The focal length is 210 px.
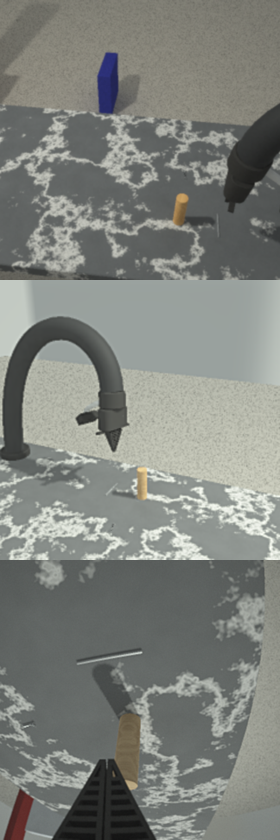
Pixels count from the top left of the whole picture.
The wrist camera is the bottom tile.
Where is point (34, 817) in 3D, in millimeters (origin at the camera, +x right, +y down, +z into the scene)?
(-882, 1029, 1419)

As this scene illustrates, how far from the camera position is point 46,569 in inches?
4.85

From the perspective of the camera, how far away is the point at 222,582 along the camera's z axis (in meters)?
0.130

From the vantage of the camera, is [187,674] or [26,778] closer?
[187,674]

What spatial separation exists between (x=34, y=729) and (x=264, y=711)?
1715mm

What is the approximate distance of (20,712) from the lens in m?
0.237

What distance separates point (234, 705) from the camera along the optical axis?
0.709 ft

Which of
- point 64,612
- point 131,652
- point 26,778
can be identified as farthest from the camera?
point 26,778

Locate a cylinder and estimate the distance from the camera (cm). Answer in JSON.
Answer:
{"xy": [128, 748], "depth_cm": 19.6}

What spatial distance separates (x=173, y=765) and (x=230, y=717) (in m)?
0.126

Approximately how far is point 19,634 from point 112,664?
0.093 m

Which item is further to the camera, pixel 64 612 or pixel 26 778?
pixel 26 778

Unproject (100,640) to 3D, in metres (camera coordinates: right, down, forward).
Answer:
(-0.033, -0.051, 0.168)

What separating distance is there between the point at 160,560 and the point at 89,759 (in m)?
0.280

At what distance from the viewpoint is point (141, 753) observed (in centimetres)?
28.7

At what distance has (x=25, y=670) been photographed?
0.625ft

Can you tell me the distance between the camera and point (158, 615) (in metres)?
0.152

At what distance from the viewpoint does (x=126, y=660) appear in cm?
18.2
